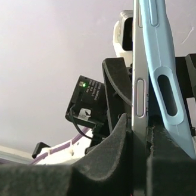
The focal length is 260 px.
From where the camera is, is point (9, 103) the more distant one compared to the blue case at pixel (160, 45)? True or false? True.
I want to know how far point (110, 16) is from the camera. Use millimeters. Around 710 millimeters.
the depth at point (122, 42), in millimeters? Around 290 millimeters.
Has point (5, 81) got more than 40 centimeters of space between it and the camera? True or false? True.
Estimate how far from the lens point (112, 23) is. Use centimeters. Around 72 centimeters.
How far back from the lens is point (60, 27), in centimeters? Around 73 centimeters.
